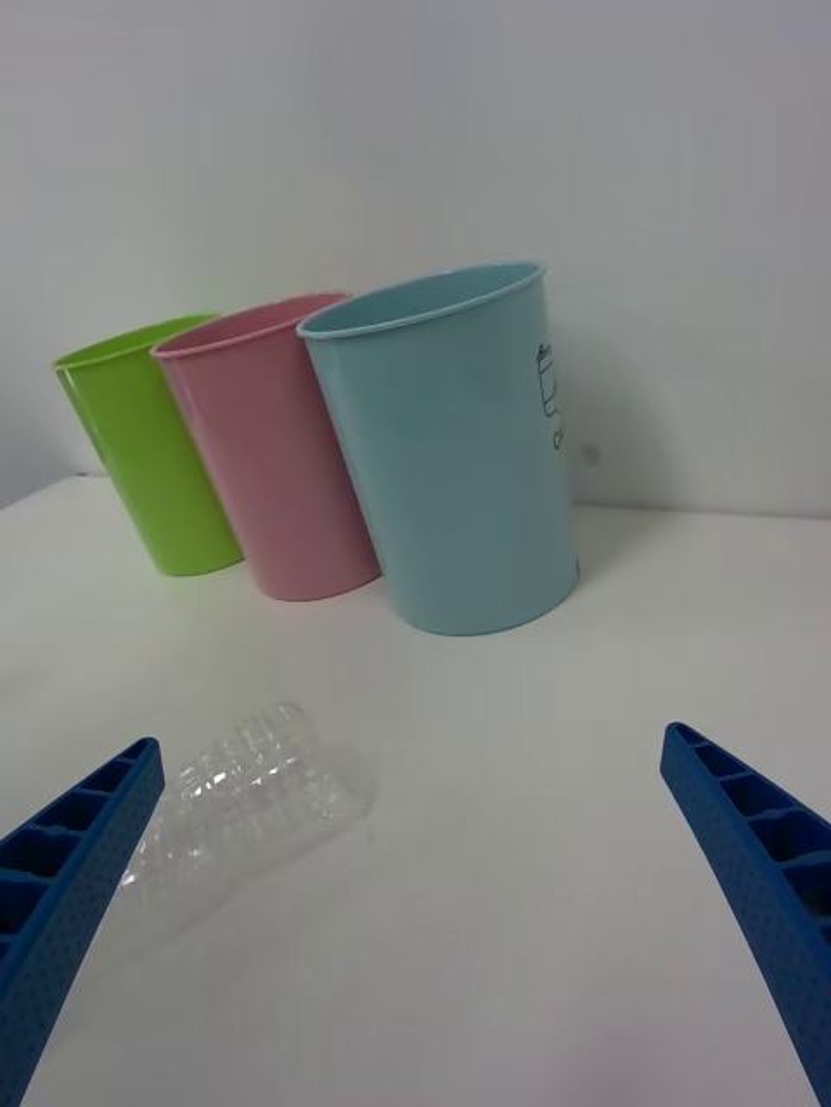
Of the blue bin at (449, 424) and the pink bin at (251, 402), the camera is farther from the pink bin.
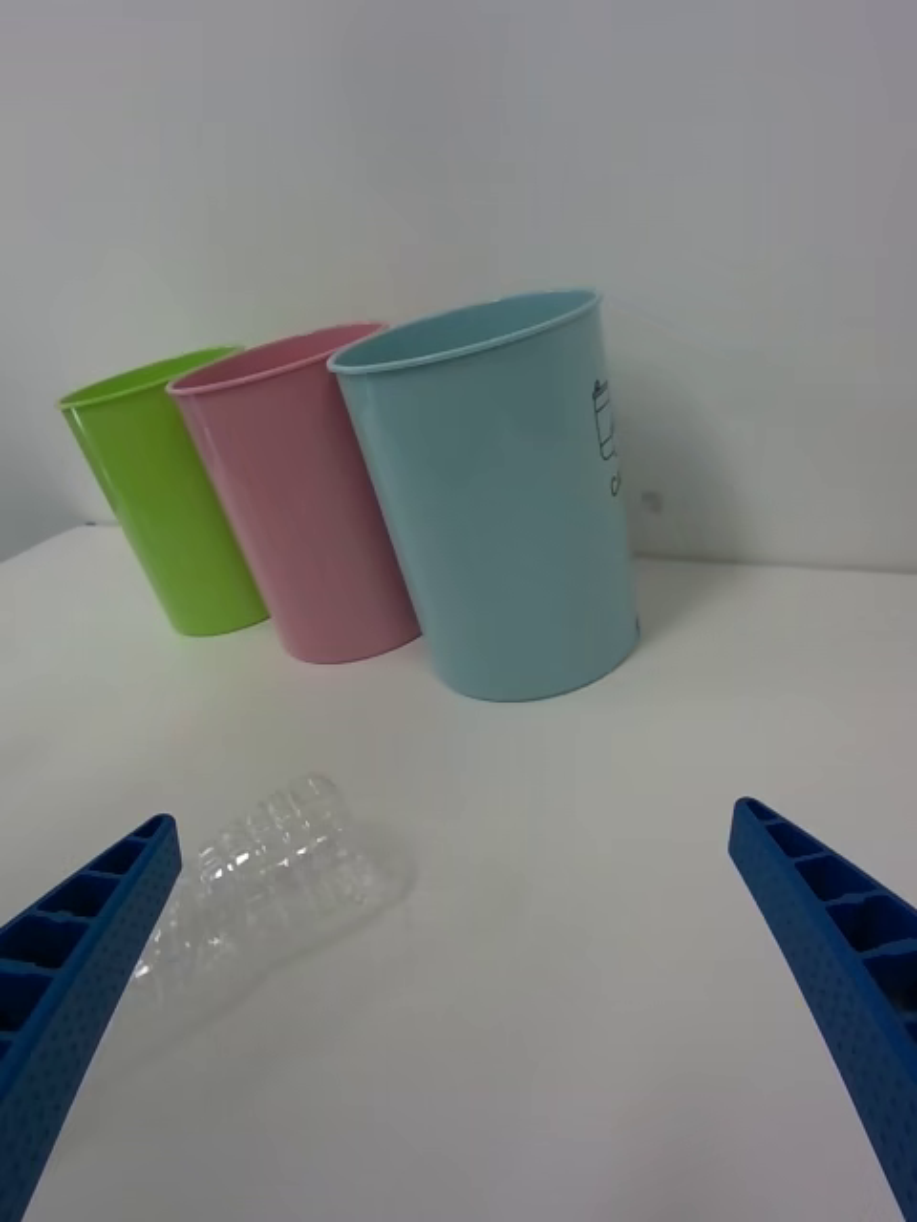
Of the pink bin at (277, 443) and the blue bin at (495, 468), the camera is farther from the pink bin.
